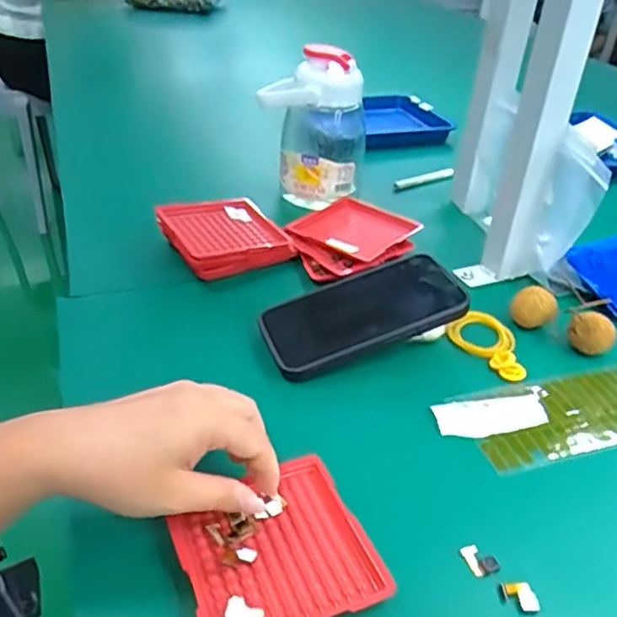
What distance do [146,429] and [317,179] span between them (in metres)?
0.417

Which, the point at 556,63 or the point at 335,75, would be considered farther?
the point at 335,75

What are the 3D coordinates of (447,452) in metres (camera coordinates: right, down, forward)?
(0.094, 0.097, 0.408)

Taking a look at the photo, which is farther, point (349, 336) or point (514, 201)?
point (514, 201)

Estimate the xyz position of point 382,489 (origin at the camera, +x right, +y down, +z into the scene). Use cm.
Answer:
(4.7, 11.5, 38.4)

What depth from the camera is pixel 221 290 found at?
543mm

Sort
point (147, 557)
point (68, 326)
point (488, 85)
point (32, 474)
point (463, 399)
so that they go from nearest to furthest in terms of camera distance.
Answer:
point (32, 474) → point (147, 557) → point (463, 399) → point (68, 326) → point (488, 85)

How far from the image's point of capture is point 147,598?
30.5 centimetres

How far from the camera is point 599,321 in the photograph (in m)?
0.483

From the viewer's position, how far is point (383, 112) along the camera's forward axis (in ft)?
3.113

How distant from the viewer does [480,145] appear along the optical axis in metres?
0.628

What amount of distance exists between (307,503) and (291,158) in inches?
15.79

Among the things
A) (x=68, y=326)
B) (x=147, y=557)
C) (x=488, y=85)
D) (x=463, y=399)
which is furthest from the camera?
(x=488, y=85)

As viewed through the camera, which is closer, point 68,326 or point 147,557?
point 147,557

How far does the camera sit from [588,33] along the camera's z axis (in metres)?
0.458

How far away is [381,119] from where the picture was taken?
37.24 inches

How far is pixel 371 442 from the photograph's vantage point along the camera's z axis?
16.28 inches

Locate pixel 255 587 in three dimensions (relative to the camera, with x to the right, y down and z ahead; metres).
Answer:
(-0.028, 0.146, 0.315)

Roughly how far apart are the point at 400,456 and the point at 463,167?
0.372 meters

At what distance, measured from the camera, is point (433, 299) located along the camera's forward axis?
0.475 metres

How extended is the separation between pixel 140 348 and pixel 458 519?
32.3 centimetres

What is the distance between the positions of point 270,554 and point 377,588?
2.36 inches

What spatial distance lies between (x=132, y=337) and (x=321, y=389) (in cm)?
19.3
